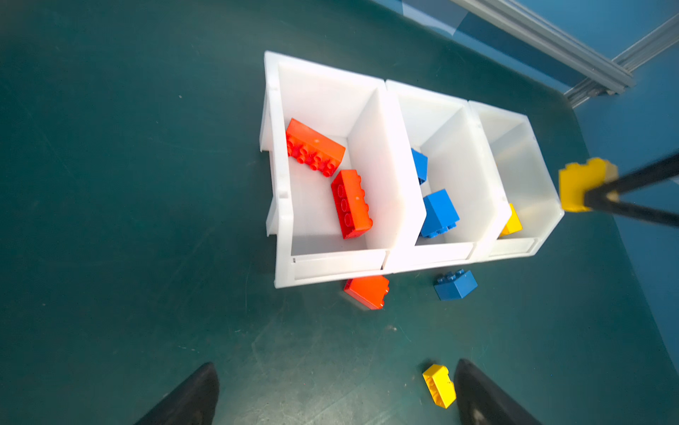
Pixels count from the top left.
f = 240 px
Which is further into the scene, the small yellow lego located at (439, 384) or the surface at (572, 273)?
The surface at (572, 273) lies farther out.
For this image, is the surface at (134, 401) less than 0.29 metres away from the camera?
yes
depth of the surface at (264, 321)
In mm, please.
About 213 millimetres.
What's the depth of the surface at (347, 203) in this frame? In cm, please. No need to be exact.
25 centimetres, roughly.
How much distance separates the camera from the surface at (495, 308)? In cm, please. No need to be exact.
Around 32 centimetres.
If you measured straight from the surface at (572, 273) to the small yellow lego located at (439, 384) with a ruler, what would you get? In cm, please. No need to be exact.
About 34 centimetres apart.
